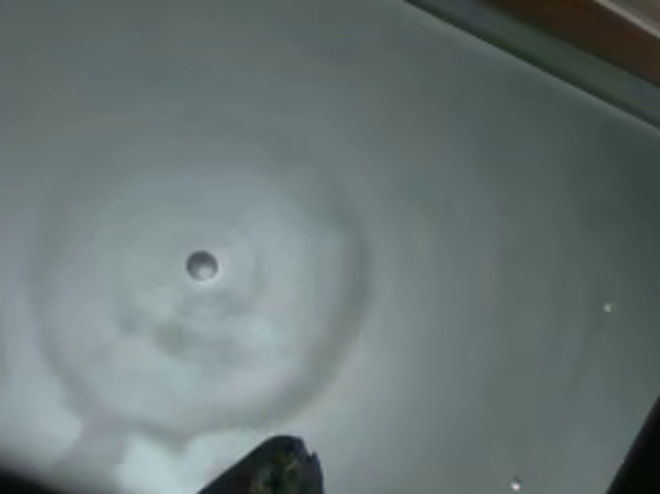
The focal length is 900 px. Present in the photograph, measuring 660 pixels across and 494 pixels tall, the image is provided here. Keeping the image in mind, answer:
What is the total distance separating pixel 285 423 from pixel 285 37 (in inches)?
4.05

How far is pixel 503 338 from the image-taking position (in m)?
0.239

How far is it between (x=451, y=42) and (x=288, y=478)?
148 millimetres

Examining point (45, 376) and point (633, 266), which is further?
point (45, 376)

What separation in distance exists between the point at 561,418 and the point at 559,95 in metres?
0.089

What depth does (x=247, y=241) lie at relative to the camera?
0.797ft

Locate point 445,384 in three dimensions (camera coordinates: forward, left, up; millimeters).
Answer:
(245, -32, -37)

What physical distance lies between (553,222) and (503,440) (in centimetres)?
6.3

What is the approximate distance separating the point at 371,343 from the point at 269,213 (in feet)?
0.143

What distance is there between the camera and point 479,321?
0.239 meters

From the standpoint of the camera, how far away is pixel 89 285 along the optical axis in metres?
0.252

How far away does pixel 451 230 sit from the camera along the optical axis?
233mm

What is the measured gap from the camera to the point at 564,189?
0.739 ft

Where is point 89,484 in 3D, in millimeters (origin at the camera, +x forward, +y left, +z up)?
(267, 61, -63)

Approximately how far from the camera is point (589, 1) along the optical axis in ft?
0.693

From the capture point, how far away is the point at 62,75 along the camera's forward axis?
0.238 metres

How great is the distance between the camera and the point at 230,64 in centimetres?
23.1

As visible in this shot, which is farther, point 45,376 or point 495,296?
point 45,376

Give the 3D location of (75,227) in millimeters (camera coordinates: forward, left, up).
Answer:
(249, 62, 6)

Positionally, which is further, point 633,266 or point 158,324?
point 158,324

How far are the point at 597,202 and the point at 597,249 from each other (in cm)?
1.3
